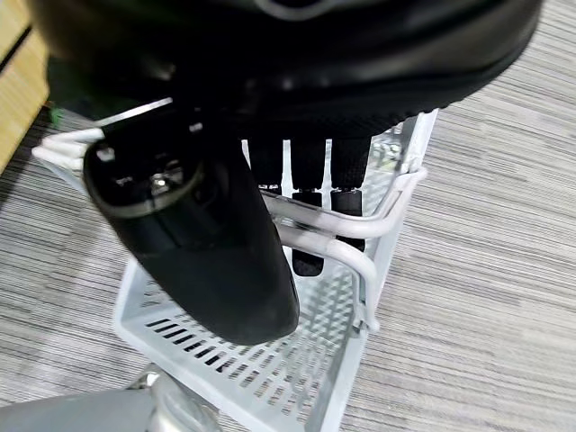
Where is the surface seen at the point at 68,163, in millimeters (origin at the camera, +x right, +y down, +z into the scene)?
(-120, -33, 149)

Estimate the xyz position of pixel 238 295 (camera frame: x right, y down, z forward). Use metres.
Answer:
(-0.013, 0.019, 0.072)

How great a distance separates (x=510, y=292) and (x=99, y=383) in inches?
36.37

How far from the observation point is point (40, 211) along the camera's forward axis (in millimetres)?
609

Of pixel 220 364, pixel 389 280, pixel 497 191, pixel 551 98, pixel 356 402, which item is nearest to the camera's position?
pixel 220 364

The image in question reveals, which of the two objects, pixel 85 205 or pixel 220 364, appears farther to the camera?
pixel 85 205

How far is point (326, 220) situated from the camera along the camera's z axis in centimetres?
10.6

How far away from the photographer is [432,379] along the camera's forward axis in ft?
1.888

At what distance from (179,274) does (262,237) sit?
0.070 ft

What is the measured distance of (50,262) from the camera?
578 millimetres

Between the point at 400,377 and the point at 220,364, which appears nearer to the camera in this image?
the point at 220,364

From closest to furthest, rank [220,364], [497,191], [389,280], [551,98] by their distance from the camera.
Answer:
[220,364], [389,280], [497,191], [551,98]

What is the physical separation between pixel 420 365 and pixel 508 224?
1.469 feet

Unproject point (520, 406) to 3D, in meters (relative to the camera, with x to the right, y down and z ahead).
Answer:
(0.501, 0.393, 0.569)

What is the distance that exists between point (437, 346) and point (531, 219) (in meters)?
0.452

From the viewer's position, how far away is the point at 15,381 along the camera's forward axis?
503 millimetres

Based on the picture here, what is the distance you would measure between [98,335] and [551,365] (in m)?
0.986

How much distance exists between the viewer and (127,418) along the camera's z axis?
15.8cm

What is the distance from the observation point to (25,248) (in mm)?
580

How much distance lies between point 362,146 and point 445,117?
890 mm

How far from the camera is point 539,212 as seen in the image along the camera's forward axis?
0.738 m

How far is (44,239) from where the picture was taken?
59.1 centimetres
